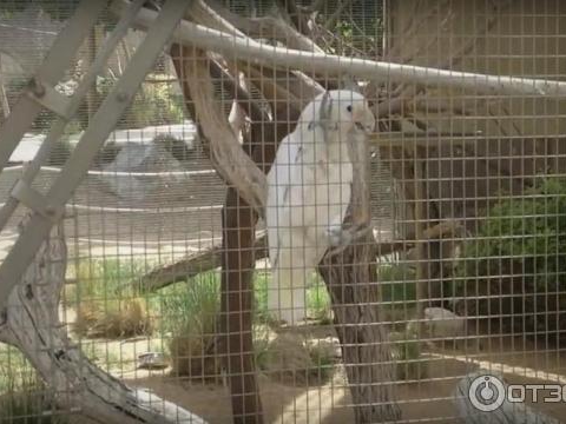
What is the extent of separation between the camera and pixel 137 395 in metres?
3.61

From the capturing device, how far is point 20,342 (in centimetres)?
351

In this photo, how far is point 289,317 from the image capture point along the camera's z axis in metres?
3.34

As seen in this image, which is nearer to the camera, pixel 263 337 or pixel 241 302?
pixel 241 302

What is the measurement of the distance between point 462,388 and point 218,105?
1.43 metres

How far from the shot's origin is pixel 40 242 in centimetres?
264

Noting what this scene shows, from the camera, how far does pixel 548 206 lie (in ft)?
15.4

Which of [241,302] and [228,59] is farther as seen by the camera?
[241,302]

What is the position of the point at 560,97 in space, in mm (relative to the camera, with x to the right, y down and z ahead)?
(916, -379, 3078)

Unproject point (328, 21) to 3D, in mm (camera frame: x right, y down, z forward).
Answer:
(199, -834, 4096)

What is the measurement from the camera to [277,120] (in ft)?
11.7

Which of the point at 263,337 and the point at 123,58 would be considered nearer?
the point at 123,58

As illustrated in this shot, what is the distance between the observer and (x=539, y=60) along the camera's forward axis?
4727 mm

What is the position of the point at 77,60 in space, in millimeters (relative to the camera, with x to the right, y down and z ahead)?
(-884, -651, 4027)

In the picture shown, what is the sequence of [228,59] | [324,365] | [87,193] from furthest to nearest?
1. [324,365]
2. [87,193]
3. [228,59]

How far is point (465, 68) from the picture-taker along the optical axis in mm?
4219

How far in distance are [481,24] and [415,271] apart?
1.72 metres

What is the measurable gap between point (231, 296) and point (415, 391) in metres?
1.12

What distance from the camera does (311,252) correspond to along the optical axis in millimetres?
3042

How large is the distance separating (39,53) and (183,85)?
45.4 inches

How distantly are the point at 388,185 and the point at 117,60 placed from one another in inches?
62.1

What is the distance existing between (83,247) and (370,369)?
5.21 feet

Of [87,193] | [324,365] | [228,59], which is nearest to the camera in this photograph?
[228,59]
